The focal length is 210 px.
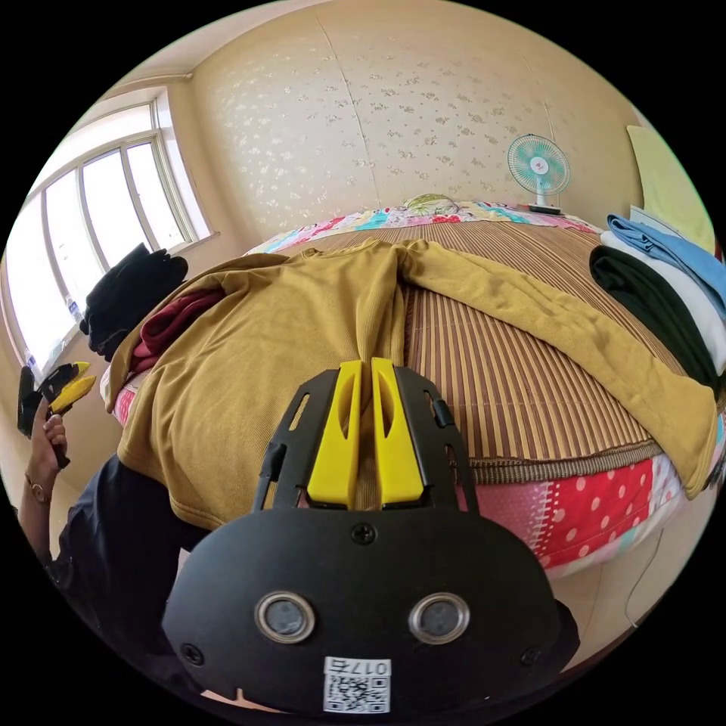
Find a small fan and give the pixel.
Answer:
[538, 168]

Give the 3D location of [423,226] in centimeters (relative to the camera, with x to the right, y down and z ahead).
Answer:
(21.6, -53.5, 66.4)

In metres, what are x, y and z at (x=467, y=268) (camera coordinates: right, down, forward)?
(0.135, -0.134, 0.240)

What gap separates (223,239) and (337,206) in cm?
107.9

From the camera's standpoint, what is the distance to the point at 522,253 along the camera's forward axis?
32.6cm

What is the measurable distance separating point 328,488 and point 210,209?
236.8cm

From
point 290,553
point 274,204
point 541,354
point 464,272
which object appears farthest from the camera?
point 274,204

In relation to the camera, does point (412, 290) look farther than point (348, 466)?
Yes

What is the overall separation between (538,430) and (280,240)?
1.603 meters

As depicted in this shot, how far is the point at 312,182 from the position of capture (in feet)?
4.007

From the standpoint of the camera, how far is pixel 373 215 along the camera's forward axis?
1125 mm

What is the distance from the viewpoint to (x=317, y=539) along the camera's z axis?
1.68 inches

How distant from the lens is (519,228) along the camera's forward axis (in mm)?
484

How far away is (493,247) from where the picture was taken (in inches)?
14.69

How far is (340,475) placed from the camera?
0.065 metres

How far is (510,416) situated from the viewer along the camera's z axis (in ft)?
0.386

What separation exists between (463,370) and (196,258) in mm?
2060

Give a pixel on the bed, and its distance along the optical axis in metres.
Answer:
[514,393], 0.129 metres

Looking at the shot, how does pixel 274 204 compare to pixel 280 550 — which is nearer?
pixel 280 550

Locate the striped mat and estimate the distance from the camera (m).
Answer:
(484, 363), 0.155 m

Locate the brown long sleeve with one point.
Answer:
(302, 333)
